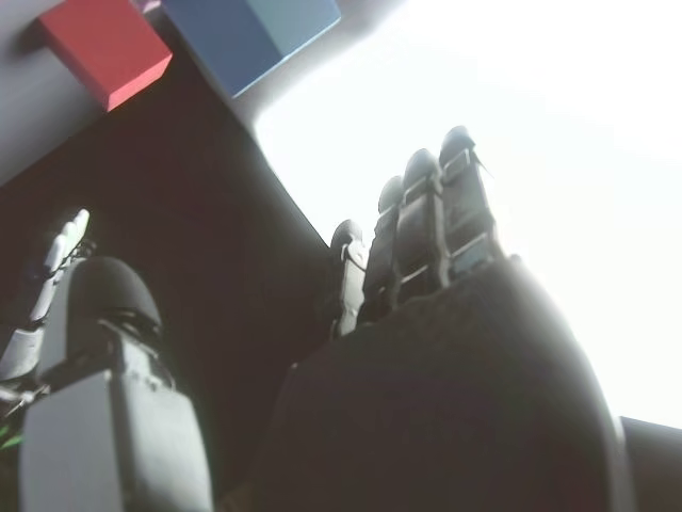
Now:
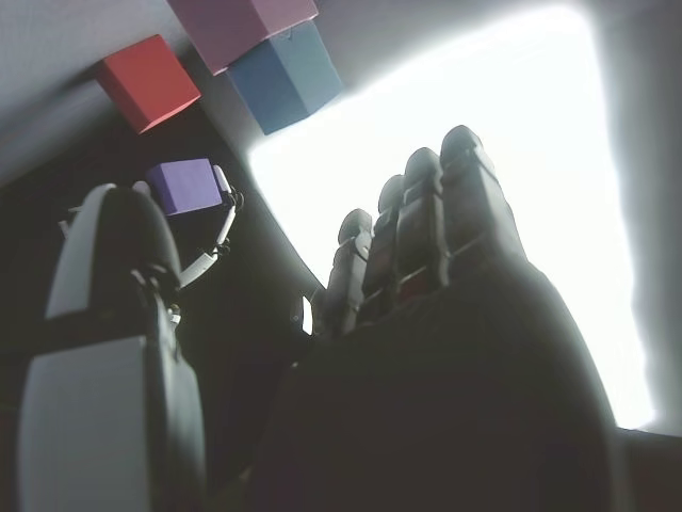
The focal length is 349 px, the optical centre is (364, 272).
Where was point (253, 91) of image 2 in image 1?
[204, 31]
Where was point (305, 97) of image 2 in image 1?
[276, 34]
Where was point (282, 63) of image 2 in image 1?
out of view
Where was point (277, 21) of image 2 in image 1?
out of view
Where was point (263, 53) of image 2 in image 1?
out of view
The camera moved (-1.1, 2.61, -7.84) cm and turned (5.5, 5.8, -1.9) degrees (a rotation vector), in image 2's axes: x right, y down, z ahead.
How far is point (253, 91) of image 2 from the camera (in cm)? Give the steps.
In image 1: (204, 31)
Lens distortion: small
Corrected for the turn = (204, 31) rotated by (-5.5, -5.8, 1.9) degrees = (178, 62)
Parallax in x = 178 - 253 = -75 px
Pixels from centre = 178 - 364 = -186 px
Depth = (focal length * move right - pixels from centre * move ahead) / parallax = (349 * (-1.1) - (-186) * (-7.84)) / (-75) = (-383.9 - 1458.24) / (-75) = -1842.14 / (-75) = 24.6 cm
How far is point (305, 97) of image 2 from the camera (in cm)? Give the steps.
In image 1: (276, 34)
Lens distortion: small
Corrected for the turn = (276, 34) rotated by (-5.5, -5.8, 1.9) degrees = (251, 71)
Parallax in x = 251 - 305 = -54 px
Pixels from centre = 251 - 364 = -113 px
Depth = (focal length * move right - pixels from centre * move ahead) / parallax = (349 * (-1.1) - (-113) * (-7.84)) / (-54) = (-383.9 - 885.92) / (-54) = -1269.82 / (-54) = 23.5 cm
